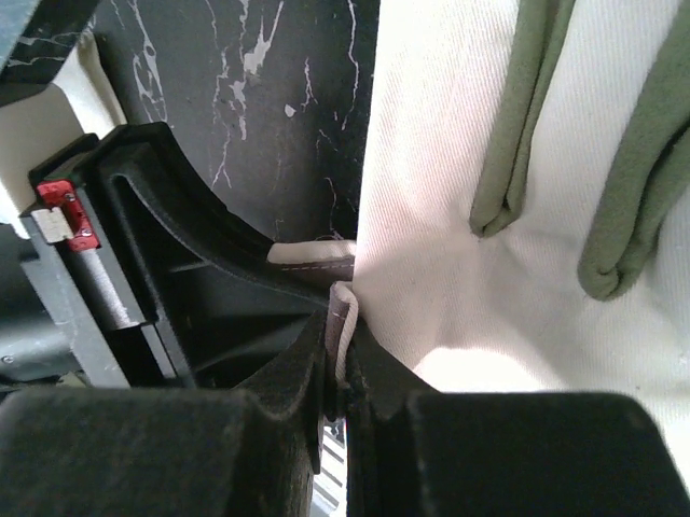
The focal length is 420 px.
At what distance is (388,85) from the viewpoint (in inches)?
4.55

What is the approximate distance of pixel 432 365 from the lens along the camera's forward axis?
162mm

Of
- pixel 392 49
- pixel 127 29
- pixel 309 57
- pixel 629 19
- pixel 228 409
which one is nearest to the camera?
pixel 228 409

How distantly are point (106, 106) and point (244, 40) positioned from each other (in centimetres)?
12.8

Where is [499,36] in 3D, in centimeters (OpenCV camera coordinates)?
(3.8, -5.7, 10.4)

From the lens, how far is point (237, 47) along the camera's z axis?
6.99 inches

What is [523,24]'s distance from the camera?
0.329ft

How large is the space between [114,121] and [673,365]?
29.3cm

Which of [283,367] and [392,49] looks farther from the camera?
[392,49]

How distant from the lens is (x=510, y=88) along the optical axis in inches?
4.29

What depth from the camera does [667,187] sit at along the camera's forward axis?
9.8cm

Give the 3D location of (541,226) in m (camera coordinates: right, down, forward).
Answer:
(0.057, -0.011, 0.123)

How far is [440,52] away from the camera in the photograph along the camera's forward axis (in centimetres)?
10.9

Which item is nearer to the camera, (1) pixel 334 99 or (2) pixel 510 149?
(2) pixel 510 149

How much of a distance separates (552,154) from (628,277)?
0.04m

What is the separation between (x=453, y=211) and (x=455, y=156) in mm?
17

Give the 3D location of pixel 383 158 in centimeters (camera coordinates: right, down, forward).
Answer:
(1.1, -3.0, 12.2)

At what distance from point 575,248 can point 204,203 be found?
0.12 meters

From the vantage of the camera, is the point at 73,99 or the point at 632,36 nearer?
the point at 632,36

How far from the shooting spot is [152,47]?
0.697ft

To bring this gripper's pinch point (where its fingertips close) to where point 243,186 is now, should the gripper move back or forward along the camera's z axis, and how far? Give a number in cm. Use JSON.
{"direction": "forward", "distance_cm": 6.7}

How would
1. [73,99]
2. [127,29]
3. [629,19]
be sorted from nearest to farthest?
[629,19]
[127,29]
[73,99]

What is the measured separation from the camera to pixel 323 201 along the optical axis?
0.611 feet

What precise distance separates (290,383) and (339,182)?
0.11 meters

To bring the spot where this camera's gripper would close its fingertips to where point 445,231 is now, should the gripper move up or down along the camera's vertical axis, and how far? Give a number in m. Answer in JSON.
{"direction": "up", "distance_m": 0.030}

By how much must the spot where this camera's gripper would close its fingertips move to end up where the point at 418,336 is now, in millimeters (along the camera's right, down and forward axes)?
(28, 6, 1)

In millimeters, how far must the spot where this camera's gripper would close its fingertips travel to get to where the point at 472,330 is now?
48
